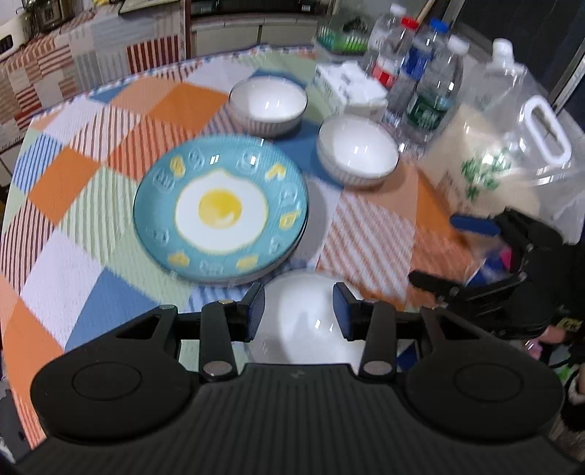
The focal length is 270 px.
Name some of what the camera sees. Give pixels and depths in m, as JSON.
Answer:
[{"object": "teal fried-egg plate", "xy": [221, 209], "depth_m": 0.312}]

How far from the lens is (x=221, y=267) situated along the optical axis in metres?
0.269

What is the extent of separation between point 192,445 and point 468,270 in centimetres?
42.6

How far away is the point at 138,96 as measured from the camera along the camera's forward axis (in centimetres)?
43.5

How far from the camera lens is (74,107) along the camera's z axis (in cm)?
40.2

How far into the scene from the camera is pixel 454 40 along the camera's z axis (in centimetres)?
27.6

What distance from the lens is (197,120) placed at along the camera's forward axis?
419 mm

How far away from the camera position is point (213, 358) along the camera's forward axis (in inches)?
2.58

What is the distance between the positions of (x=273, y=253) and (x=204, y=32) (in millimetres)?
1260

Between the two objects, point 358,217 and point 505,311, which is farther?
point 358,217

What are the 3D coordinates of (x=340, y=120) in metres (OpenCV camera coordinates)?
(0.067, -0.156, 0.383)

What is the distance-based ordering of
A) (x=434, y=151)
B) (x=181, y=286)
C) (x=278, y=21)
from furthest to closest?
(x=278, y=21) > (x=434, y=151) > (x=181, y=286)

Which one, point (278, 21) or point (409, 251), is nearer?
point (409, 251)

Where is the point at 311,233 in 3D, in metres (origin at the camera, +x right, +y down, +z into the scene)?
(0.020, 0.011, 0.344)

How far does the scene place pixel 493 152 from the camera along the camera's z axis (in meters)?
0.286

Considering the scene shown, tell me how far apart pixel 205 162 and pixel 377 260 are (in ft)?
0.844

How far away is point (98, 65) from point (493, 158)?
1451 mm

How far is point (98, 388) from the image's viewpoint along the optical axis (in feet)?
0.142
